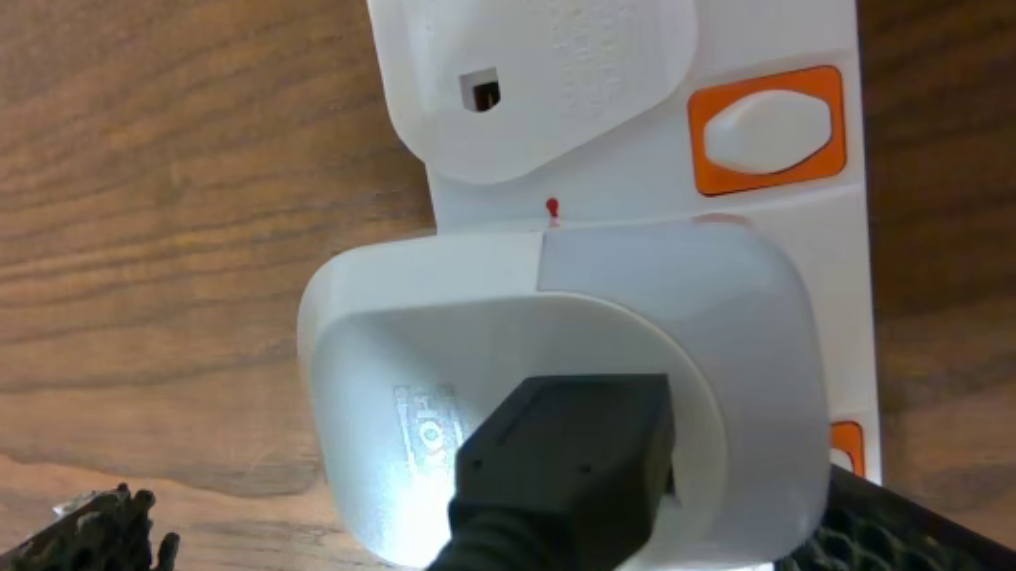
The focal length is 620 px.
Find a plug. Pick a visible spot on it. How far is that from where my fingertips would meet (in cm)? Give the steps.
Where the fingertips would meet: pixel (429, 526), depth ≈ 9.5 cm
Plug: pixel (537, 45), depth ≈ 9.0 cm
Forward = object depth - fingertip depth = 9.0 - 9.5 = -0.5 cm
Right of the fingertips ≈ 1.6 cm
Down from the fingertips ≈ -7.2 cm
Distance = √(forward² + right² + down²) = √((-0.5)² + 1.6² + (-7.2)²) = 7.4 cm
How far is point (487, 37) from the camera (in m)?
0.09
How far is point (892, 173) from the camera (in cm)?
10.2
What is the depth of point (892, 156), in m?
0.10
